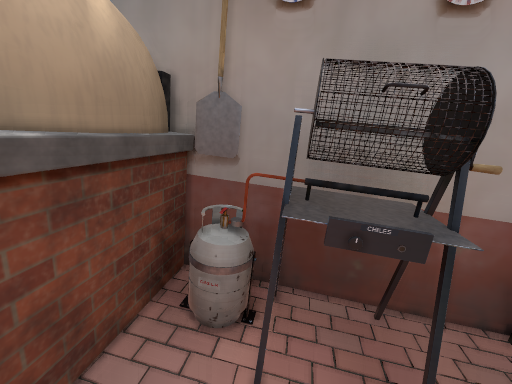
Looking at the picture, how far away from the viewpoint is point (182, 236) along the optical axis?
1482 millimetres

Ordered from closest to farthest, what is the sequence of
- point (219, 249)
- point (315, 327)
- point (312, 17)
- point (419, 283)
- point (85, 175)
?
point (85, 175) < point (219, 249) < point (312, 17) < point (315, 327) < point (419, 283)

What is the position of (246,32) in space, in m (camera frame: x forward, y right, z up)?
(1.172, -0.047, 0.791)

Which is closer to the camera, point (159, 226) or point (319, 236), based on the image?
point (159, 226)

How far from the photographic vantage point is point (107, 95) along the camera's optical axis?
79.0 cm

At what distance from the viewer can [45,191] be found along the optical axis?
63.3 cm

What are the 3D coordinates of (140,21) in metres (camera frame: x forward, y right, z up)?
(1.263, -0.617, 0.911)

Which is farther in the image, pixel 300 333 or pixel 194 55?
pixel 194 55

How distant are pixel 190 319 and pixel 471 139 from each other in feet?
4.24

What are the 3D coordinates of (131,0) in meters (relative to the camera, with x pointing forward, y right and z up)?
(1.247, -0.657, 1.010)

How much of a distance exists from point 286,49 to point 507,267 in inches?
60.69

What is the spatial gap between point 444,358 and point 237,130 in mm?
1458

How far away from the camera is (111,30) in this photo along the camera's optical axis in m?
0.86

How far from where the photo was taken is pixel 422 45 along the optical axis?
104.3cm

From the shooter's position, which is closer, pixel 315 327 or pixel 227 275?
pixel 227 275

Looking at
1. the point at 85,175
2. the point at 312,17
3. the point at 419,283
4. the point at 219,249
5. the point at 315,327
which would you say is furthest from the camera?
the point at 419,283

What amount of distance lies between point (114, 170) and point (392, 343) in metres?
1.44

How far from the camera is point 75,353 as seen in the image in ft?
2.66

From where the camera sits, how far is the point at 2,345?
23.16 inches

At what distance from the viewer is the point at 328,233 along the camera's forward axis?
2.306 ft

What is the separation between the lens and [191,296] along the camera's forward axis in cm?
109.4

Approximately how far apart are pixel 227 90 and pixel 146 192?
2.193ft

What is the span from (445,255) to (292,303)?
803mm
